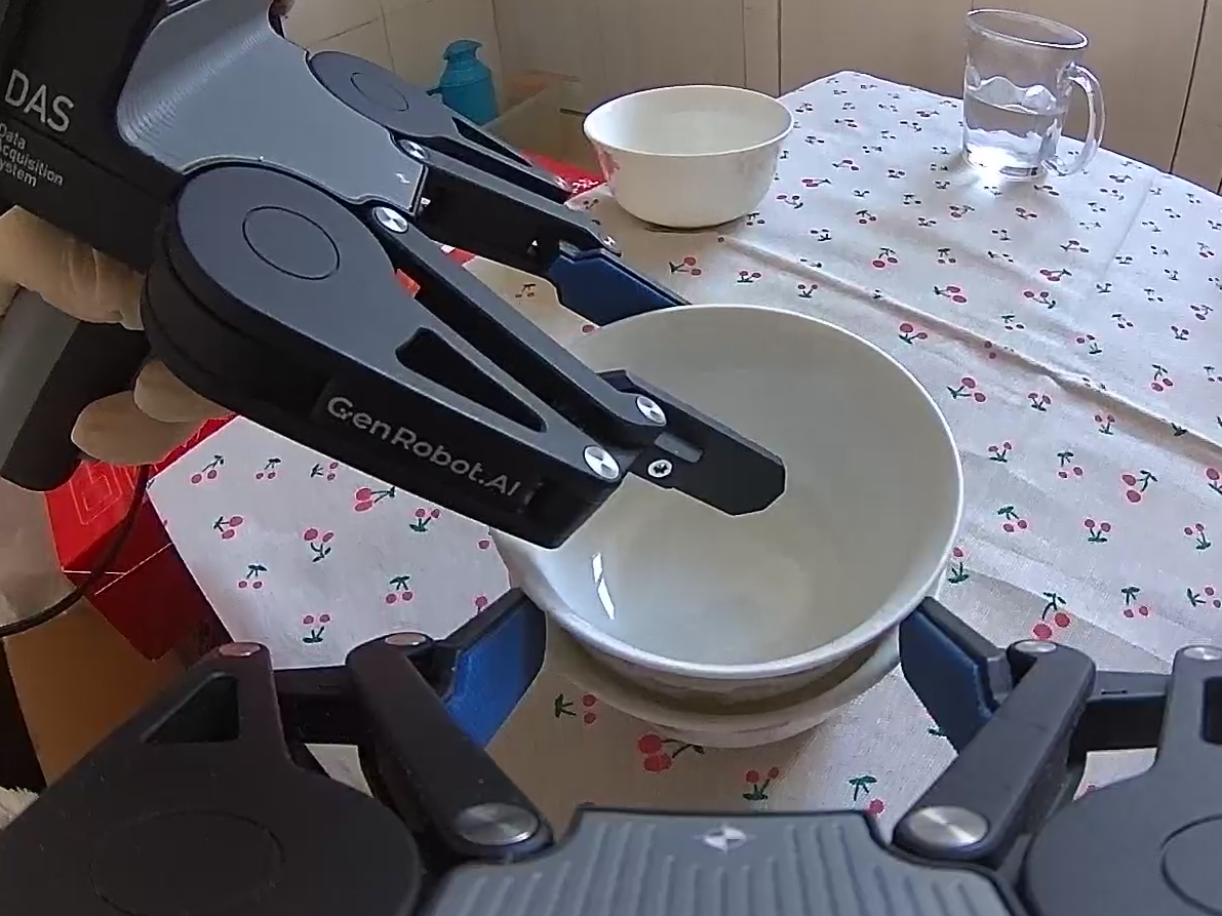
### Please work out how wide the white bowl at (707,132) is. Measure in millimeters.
90mm

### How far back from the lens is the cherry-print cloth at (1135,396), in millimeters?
301mm

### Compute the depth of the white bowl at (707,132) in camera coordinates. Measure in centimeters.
42.6cm

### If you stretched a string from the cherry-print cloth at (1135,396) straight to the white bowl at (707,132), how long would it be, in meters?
0.278m

